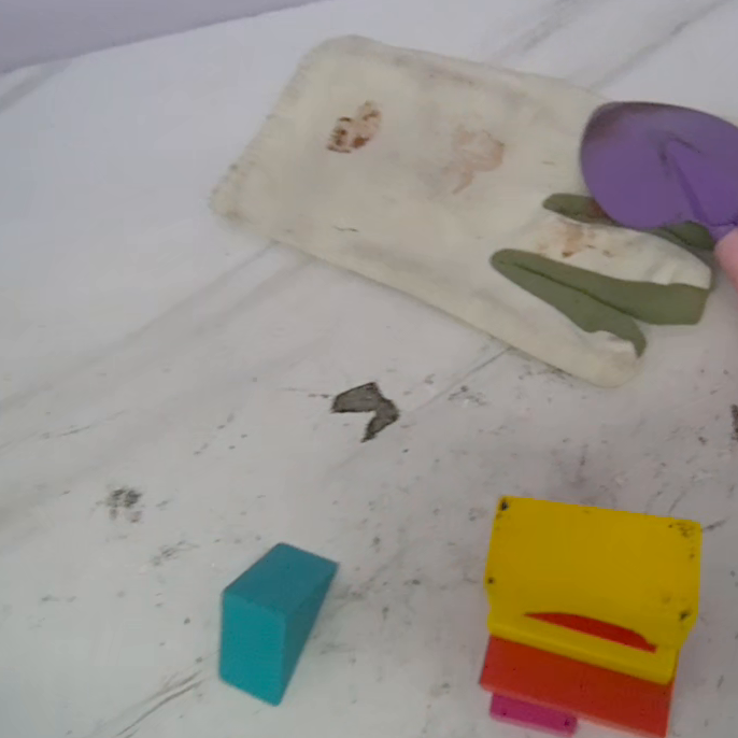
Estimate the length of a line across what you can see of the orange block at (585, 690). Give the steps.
Actual span ≈ 5.9 cm
Edges: (484, 664), (668, 712)
Span in pixels = sqrt((668 - 484)^2 + (712 - 664)^2) = 190 px
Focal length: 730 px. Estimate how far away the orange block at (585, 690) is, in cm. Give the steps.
Depth = focal length * actual span / span in pixels = 730 * 5.9 / 190 = 22.7 cm
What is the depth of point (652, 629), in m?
0.21
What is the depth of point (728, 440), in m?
0.29
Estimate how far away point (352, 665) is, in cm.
28.6
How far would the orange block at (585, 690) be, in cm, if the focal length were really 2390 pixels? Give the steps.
Depth = focal length * actual span / span in pixels = 2390 * 5.9 / 190 = 74.2 cm
